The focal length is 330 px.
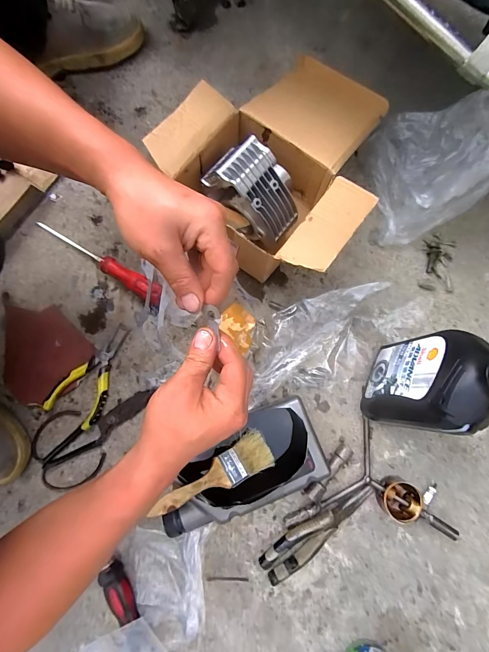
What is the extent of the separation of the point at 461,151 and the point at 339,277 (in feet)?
0.739

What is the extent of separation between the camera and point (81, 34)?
56.6 cm

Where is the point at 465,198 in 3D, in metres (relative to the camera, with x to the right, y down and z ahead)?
(0.318, -0.184, 0.479)

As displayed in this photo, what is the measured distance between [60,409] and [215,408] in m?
0.348

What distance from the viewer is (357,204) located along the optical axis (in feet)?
1.409

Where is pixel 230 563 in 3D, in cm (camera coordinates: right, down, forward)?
(-1.9, 33.1, 46.4)

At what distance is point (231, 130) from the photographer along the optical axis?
0.479 m

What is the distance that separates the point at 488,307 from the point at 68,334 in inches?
26.39

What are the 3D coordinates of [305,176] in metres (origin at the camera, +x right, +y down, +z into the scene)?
(0.092, -0.225, 0.501)

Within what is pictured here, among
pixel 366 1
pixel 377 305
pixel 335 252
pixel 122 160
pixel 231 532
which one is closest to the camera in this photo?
pixel 122 160

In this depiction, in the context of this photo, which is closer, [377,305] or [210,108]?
[210,108]

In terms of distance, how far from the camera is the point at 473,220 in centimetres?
56.5

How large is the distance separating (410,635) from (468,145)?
65.9 centimetres

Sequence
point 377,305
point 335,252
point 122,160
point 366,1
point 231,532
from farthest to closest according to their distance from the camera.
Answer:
1. point 366,1
2. point 377,305
3. point 231,532
4. point 335,252
5. point 122,160

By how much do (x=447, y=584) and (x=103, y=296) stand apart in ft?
2.162

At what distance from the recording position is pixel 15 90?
25.0cm

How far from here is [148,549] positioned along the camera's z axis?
46.3 cm

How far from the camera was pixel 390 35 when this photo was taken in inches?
23.42

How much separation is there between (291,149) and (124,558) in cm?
61.7

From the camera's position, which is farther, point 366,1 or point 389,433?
point 366,1

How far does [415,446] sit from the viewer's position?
49.8 centimetres

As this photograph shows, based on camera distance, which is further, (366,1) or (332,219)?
(366,1)

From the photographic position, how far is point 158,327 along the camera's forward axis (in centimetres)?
52.6
